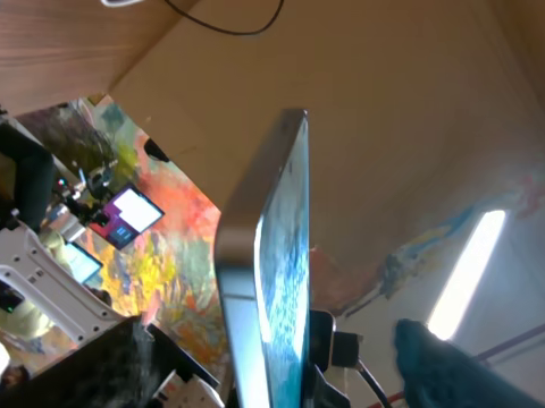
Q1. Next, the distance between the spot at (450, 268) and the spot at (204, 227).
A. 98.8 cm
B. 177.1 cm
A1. B

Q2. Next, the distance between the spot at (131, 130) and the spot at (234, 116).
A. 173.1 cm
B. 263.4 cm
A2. A

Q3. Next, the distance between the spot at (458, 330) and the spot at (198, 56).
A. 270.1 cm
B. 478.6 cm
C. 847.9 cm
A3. A

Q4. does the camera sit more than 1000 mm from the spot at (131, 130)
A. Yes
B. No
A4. A

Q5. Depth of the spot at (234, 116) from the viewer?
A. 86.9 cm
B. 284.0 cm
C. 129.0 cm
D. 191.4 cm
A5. A

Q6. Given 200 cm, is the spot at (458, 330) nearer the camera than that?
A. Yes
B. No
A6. B

